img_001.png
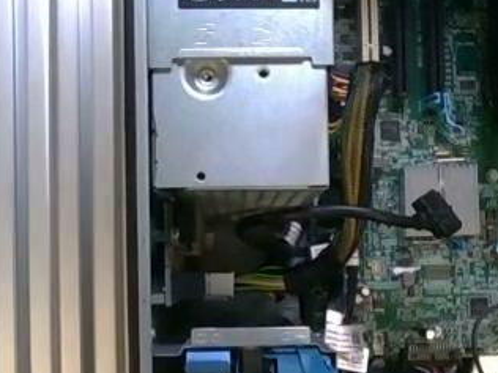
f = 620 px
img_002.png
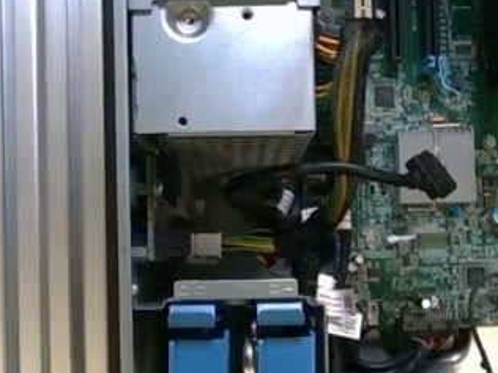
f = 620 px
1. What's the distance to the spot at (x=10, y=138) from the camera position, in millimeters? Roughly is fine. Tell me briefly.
392mm or so.
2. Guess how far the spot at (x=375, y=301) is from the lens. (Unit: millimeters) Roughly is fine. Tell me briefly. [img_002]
The depth is 357mm.
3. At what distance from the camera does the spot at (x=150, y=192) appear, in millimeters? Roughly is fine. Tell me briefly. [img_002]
It's about 239mm away.
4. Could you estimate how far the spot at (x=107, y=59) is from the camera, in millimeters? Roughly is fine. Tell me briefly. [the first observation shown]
Maybe 406mm.
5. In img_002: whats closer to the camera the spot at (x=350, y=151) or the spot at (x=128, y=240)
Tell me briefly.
The spot at (x=128, y=240) is in front.
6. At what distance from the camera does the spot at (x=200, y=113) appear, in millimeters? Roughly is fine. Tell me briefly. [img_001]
It's 227mm away.
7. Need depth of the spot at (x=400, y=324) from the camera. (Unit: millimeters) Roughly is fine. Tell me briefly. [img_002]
It's roughly 353mm from the lens.
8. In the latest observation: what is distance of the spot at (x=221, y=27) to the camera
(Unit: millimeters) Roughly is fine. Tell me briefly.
The camera is 223mm from the spot at (x=221, y=27).
